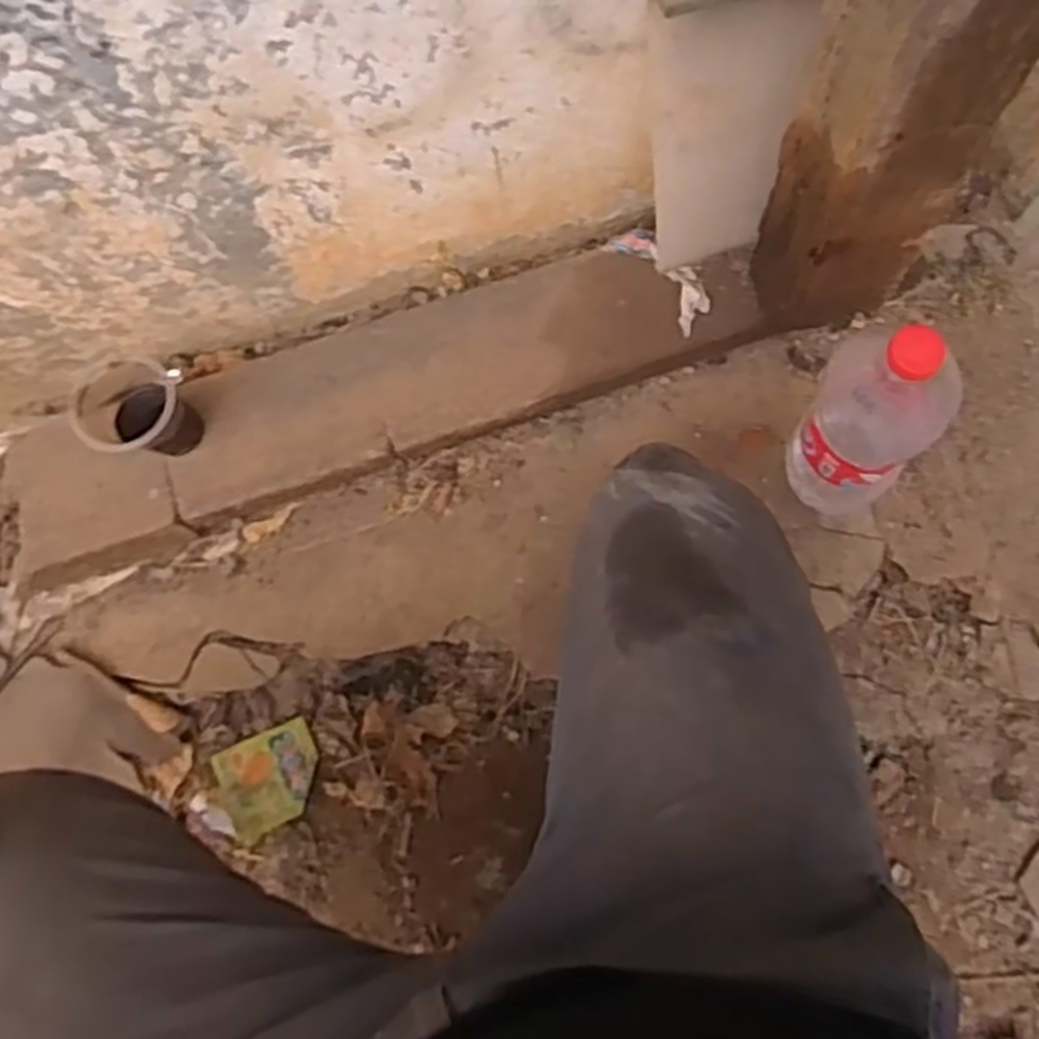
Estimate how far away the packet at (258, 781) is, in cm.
78.0
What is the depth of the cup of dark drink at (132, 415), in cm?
71.1
